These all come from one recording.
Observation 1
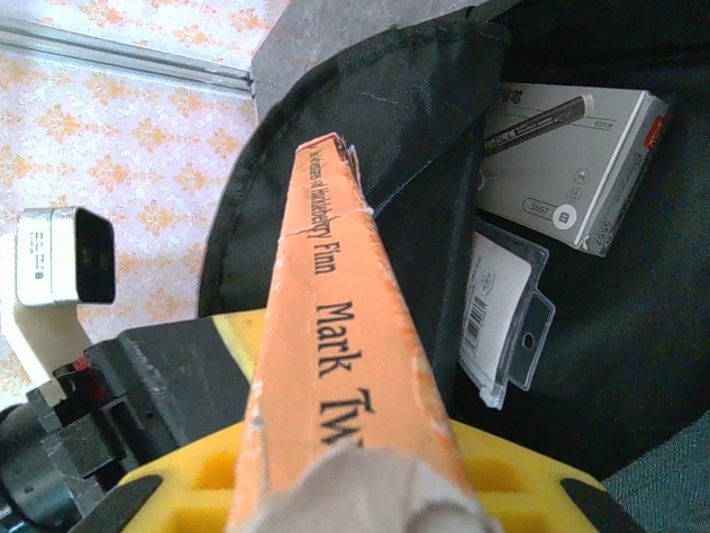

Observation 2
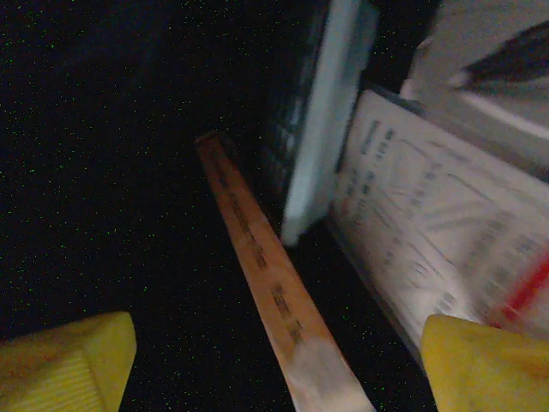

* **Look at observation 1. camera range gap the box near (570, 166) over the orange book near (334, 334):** 17 cm.
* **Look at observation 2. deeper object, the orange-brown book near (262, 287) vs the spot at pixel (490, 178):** The orange-brown book near (262, 287).
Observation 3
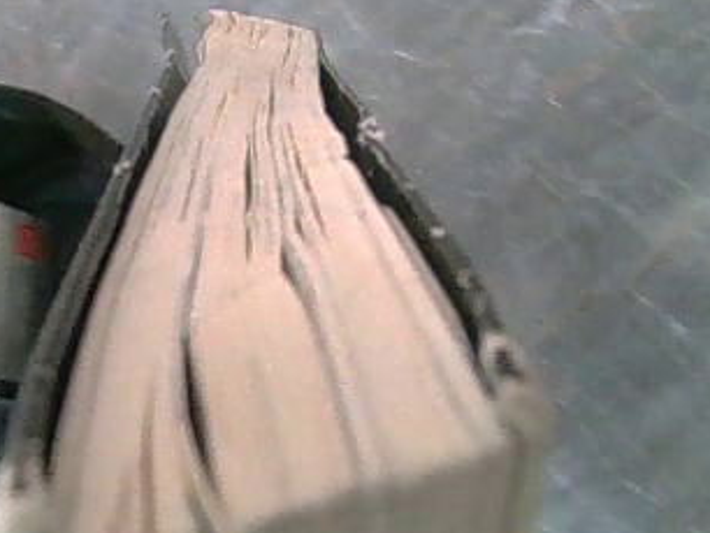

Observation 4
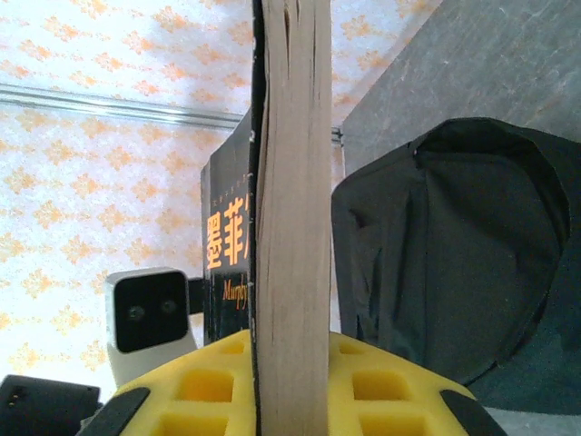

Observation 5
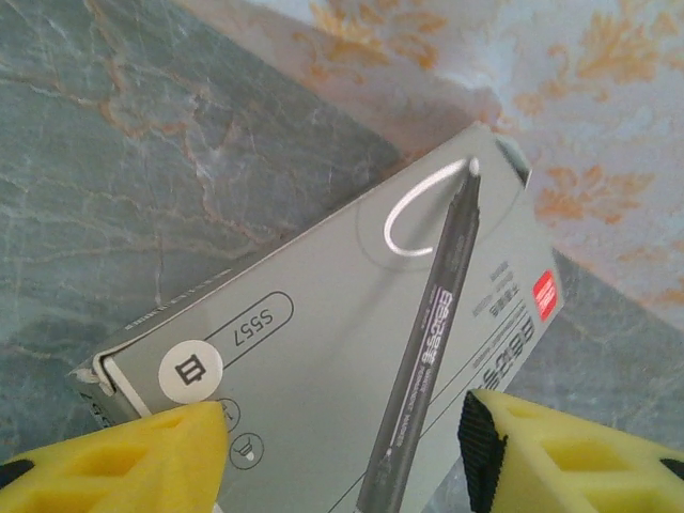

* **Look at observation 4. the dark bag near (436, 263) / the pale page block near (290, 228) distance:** 35 cm.
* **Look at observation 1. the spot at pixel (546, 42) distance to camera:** 25 cm.
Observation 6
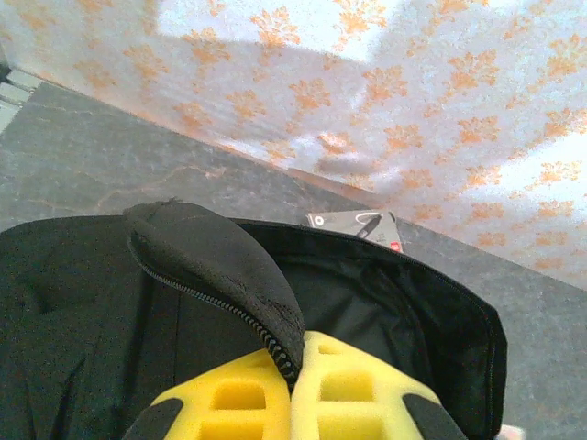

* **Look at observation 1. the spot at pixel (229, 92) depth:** 80 cm.
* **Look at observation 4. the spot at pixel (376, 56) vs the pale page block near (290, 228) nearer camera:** The pale page block near (290, 228).
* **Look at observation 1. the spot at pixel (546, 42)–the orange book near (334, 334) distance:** 26 cm.
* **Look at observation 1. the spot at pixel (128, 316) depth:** 66 cm.
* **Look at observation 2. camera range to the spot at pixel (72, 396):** 7 cm.
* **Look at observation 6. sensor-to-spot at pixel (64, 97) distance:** 52 cm.
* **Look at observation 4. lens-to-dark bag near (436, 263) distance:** 38 cm.
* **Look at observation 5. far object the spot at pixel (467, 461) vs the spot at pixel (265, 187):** The spot at pixel (265, 187).
